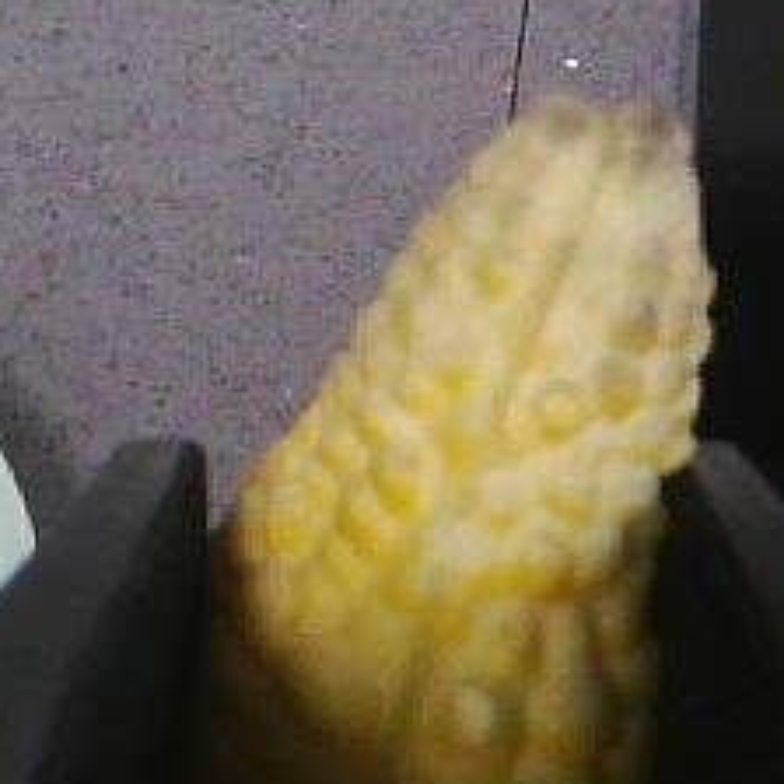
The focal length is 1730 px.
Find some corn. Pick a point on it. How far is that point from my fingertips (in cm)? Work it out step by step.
Where the fingertips would meet: pixel (430, 567), depth ≈ 12.0 cm
Corn: pixel (421, 715), depth ≈ 10.0 cm
Ahead = object depth - fingertip depth = 10.0 - 12.0 = -2.0 cm
Right of the fingertips ≈ -0.1 cm
Down from the fingertips ≈ 0.4 cm
Total distance = sqrt(ahead^2 + right^2 + down^2) = sqrt((-2.0)^2 + (-0.1)^2 + 0.4^2) = 2.0 cm
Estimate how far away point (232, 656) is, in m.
0.106
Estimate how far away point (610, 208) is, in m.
0.115
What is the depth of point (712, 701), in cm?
10.1
